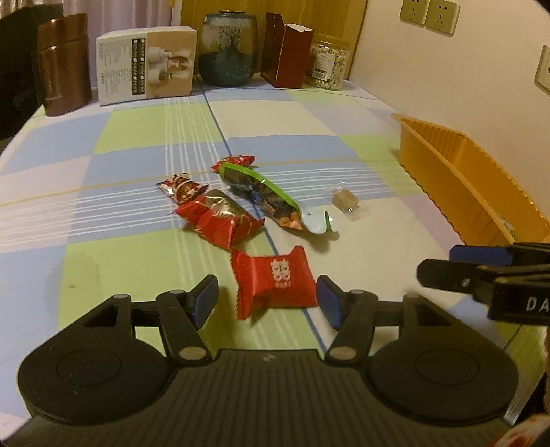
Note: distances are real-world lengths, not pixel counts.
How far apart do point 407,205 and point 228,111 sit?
0.981 ft

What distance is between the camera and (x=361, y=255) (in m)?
0.21

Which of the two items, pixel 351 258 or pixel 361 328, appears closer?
pixel 361 328

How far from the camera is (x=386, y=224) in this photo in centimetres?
24.2

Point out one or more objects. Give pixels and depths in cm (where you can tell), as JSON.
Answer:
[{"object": "white box", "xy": [146, 65], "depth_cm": 35.2}, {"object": "red carton", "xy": [285, 55], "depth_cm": 45.7}, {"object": "green-edged wrapper", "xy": [272, 199], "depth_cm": 21.2}, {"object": "dark glass jar", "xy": [229, 52]}, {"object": "red candy packet", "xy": [273, 280], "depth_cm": 15.4}, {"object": "nut jar", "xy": [327, 65], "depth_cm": 51.6}]

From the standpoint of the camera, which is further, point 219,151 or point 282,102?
point 282,102

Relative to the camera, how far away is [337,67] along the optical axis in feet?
1.71

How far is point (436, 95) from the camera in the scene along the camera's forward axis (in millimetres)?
436

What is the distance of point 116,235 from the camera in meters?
0.19

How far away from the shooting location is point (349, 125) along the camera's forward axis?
41.3cm

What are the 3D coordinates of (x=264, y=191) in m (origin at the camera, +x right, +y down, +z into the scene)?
(-0.002, -0.022, 0.215)

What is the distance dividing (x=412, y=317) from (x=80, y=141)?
0.40m

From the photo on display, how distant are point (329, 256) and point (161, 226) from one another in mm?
141

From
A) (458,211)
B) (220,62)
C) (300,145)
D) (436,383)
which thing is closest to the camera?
(436,383)

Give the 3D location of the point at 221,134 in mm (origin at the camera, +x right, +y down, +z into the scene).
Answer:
(-62, -112, 330)

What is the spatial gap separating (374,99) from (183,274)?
2.115 ft

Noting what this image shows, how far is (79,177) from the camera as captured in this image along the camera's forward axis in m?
0.23

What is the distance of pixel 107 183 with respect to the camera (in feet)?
0.75
